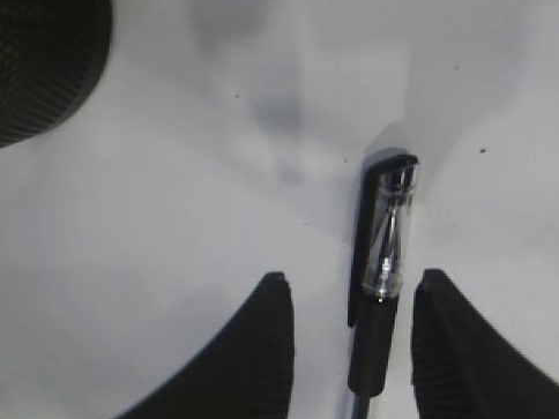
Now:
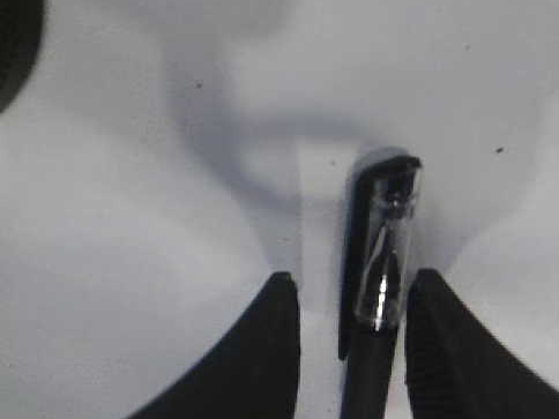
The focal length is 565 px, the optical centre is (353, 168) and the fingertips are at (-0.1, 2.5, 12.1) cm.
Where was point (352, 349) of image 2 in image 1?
[359, 317]
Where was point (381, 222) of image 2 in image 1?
[385, 208]
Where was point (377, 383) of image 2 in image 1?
[380, 347]
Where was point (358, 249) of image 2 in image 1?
[365, 232]
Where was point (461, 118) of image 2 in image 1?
[450, 123]
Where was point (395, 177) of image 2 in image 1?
[397, 171]
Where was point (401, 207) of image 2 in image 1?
[401, 195]
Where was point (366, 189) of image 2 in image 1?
[373, 181]
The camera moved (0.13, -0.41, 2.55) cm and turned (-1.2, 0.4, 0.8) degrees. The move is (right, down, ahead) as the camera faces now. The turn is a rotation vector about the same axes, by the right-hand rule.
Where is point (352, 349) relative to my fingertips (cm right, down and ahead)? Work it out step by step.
Same point in image 1: (359, 317)
Lens distortion: small
Corrected for the turn = (359, 317) rotated by (1.2, -0.4, -0.8) degrees = (357, 304)
Disparity in y = 304 - 349 = -45 px
Pixels from centre = 304 - 168 = 136 px
Depth = (focal length * move down - pixels from centre * move ahead) / disparity = (565 * (-0.41) - 136 * 2.55) / (-45) = (-231.65 - 346.8) / (-45) = -578.45 / (-45) = 12.9 cm
Right of the camera = (x - centre x) * depth / focal length = (352 - 353) * 12.9 / 565 = 0.0 cm
Down from the camera = (y - centre y) * depth / focal length = (349 - 168) * 12.9 / 565 = 4.1 cm
Offset = (right, down, depth) - fingertips = (0.0, 4.1, 12.9) - (-0.1, 2.5, 12.1) = (0.1, 1.6, 0.8) cm
Between the fingers? maybe
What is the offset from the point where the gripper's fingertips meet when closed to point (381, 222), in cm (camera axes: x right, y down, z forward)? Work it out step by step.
Same point in image 1: (385, 208)
Lens distortion: small
Corrected for the turn = (385, 208) rotated by (1.2, -0.4, -0.8) degrees = (381, 196)
Disparity in y = 196 - 222 = -26 px
Pixels from centre = 196 - 168 = 28 px
Depth = (focal length * move down - pixels from centre * move ahead) / disparity = (565 * (-0.41) - 28 * 2.55) / (-26) = (-231.65 - 71.4) / (-26) = -303.05 / (-26) = 11.7 cm
Right of the camera = (x - centre x) * depth / focal length = (381 - 353) * 11.7 / 565 = 0.6 cm
Down from the camera = (y - centre y) * depth / focal length = (222 - 168) * 11.7 / 565 = 1.1 cm
Offset = (right, down, depth) - fingertips = (0.6, 1.1, 11.7) - (-0.1, 2.5, 12.1) = (0.7, -1.4, -0.4) cm
Between the fingers? maybe
